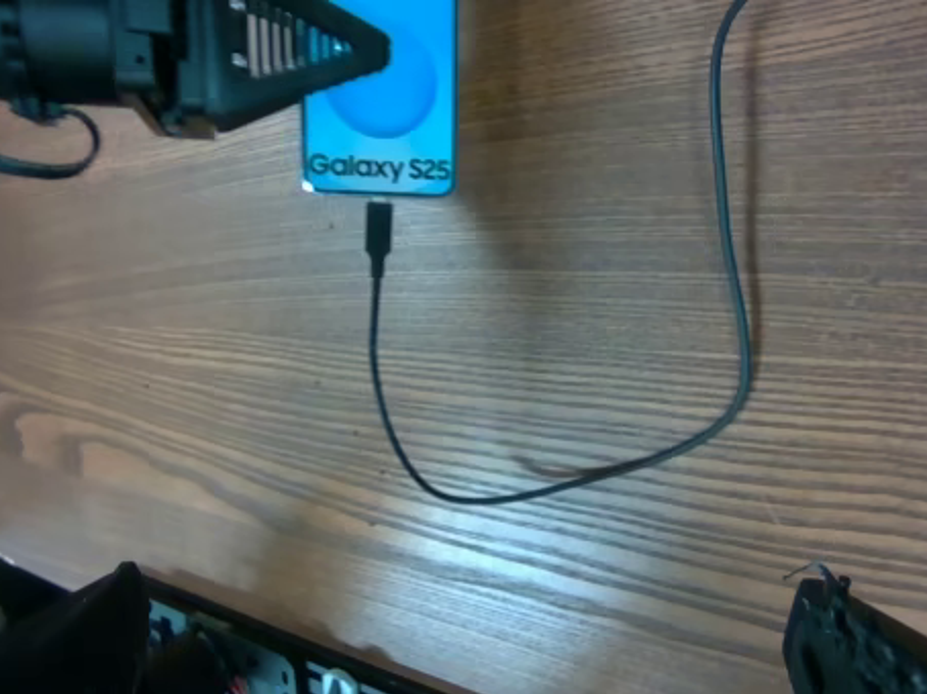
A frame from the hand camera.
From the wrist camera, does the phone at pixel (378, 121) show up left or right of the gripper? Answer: Left
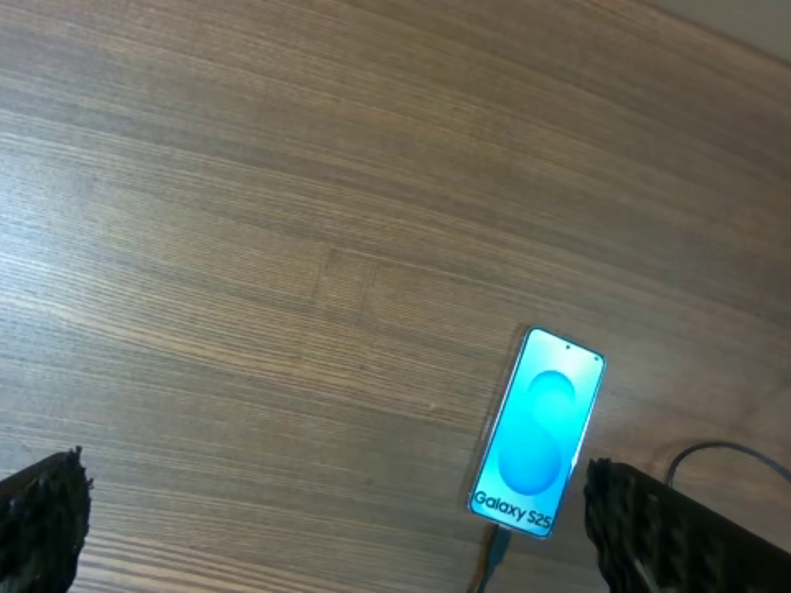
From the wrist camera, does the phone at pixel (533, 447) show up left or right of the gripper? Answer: Right
